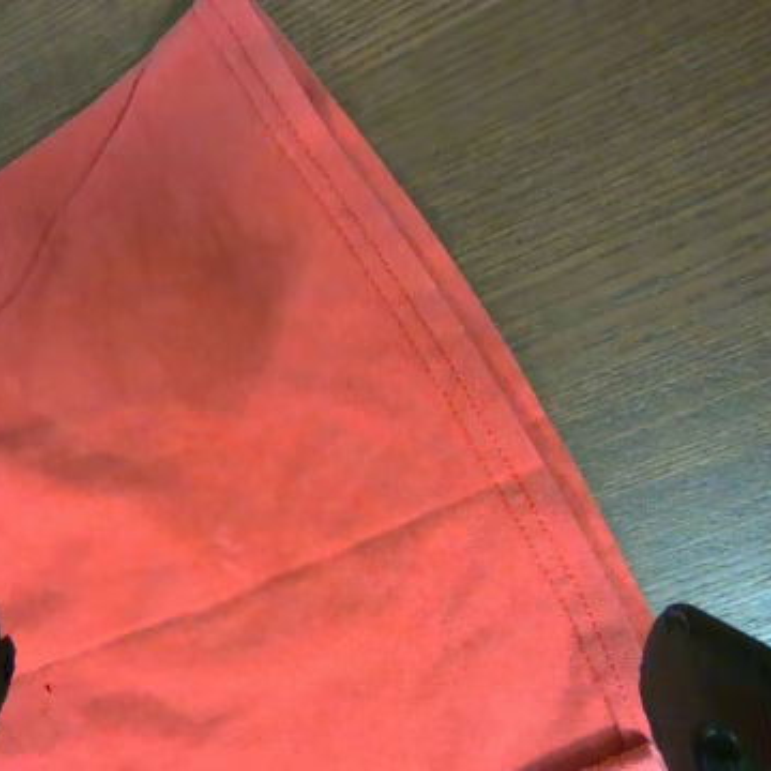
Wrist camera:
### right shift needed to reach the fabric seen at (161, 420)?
no

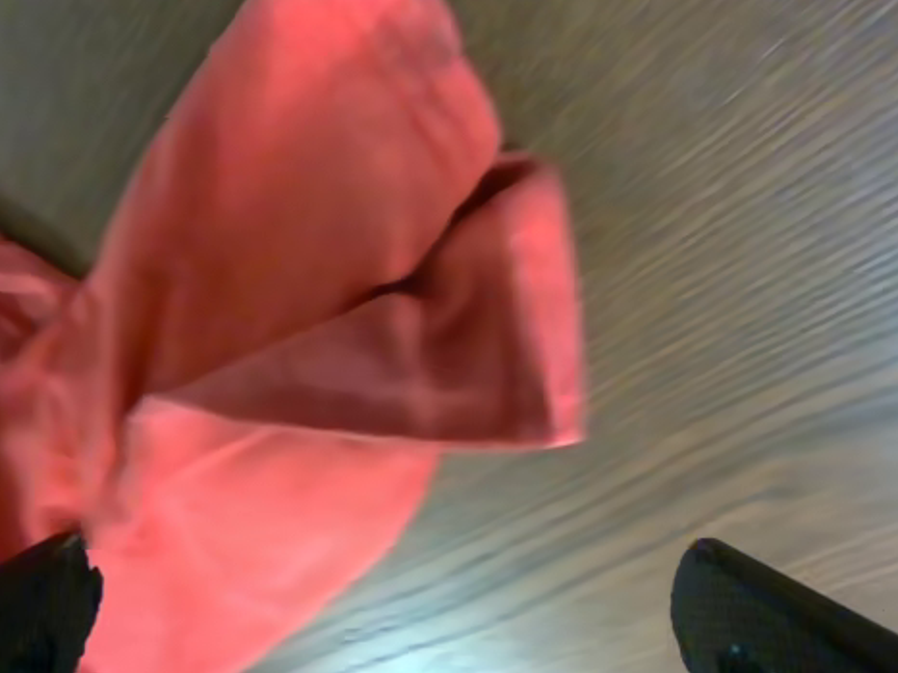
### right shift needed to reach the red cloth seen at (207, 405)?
no

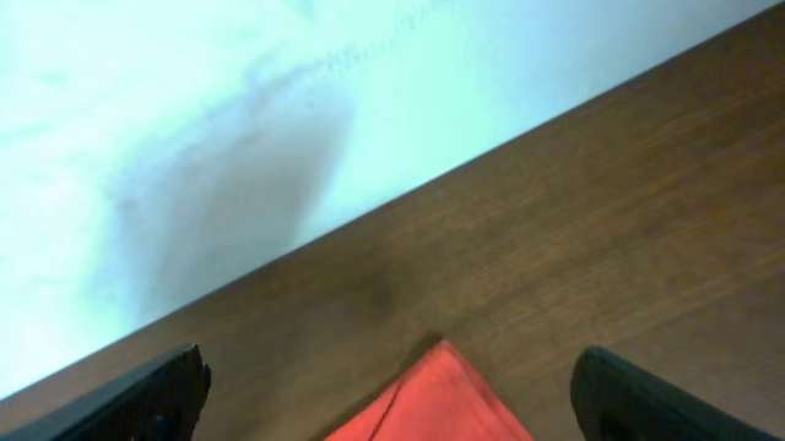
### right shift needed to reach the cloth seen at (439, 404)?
yes

